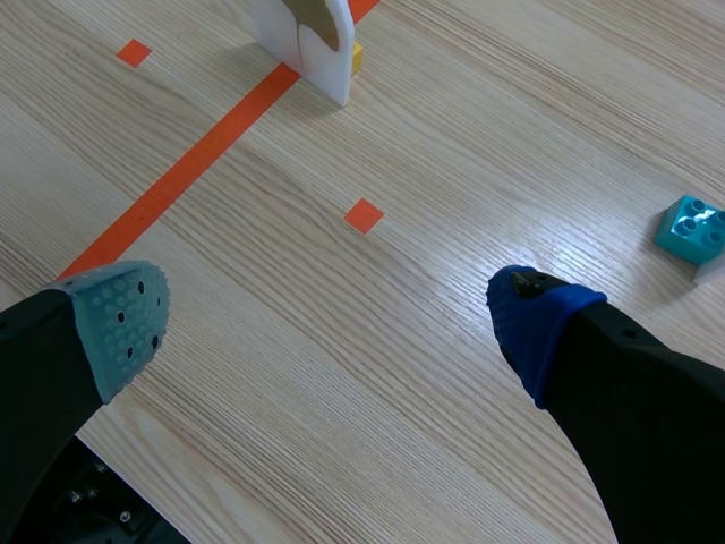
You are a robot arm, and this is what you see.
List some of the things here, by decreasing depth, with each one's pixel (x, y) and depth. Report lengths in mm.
1. yellow toy block: [357, 57], 326 mm
2. white board: [315, 39], 288 mm
3. teal toy block: [691, 229], 285 mm

